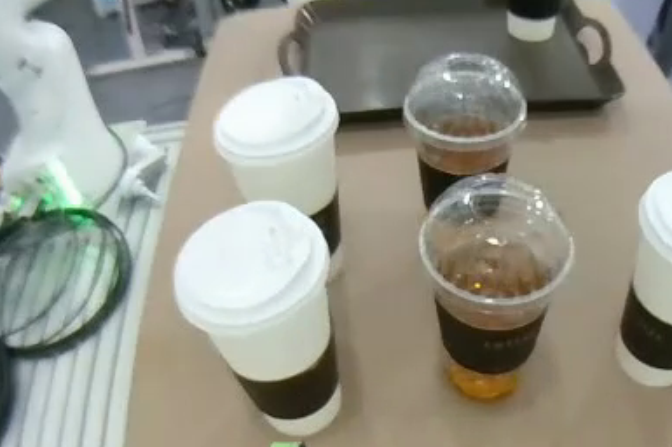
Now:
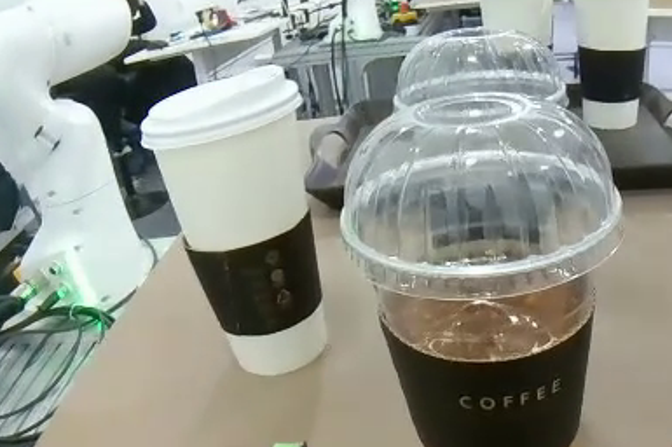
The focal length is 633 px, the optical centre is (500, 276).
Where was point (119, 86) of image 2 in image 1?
out of view
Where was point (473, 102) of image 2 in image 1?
[496, 193]
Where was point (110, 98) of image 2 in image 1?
out of view
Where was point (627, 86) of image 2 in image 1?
[548, 7]
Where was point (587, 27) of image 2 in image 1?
out of view
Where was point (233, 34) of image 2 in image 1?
out of view
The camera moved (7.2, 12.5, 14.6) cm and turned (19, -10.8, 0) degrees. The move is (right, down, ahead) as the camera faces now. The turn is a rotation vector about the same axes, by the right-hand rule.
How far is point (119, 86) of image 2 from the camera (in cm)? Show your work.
Same point in image 1: out of view, so can't triangulate
Estimated depth ≈ 246.5 cm
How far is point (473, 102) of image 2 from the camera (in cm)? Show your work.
Same point in image 1: (496, 193)
Lens distortion: small
Corrected for the turn = (496, 193) rotated by (-19, 10.8, 0) degrees = (618, 406)
Disparity in y = 406 − 102 = 304 px
Pixels from centre = 406 − 276 = 130 px
Depth = (focal length × move down − pixels from centre × move ahead) / disparity = (633 × 12.5 − 130 × 14.6) / 304 = (7912.5 − 1898) / 304 = 6014.5 / 304 = 19.8 cm
